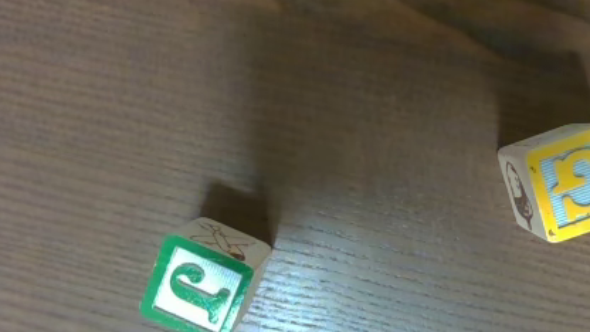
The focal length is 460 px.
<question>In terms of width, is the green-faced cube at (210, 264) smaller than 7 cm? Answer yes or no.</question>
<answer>Yes</answer>
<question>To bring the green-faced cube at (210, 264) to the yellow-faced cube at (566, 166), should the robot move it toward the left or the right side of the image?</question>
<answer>Right</answer>
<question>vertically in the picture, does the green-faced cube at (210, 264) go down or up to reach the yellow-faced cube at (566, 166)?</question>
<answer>Up</answer>
